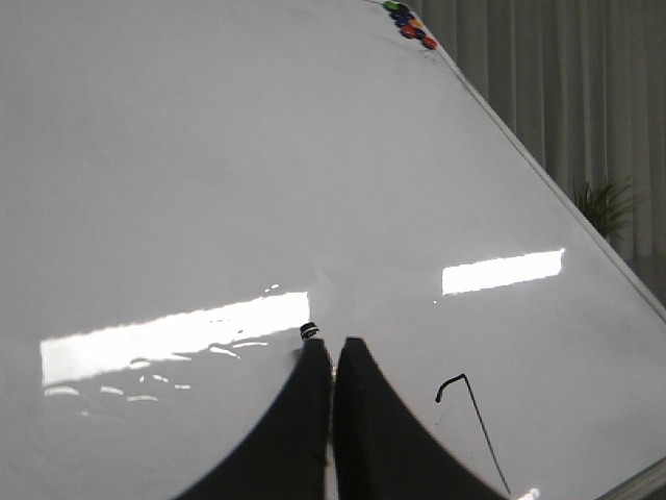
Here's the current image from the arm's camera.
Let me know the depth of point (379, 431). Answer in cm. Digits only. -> 7.7
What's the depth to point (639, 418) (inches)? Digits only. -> 20.0
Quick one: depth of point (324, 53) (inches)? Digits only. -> 28.9
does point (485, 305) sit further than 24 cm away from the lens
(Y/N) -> Y.
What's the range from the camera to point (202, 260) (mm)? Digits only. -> 432
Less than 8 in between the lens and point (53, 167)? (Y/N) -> N.
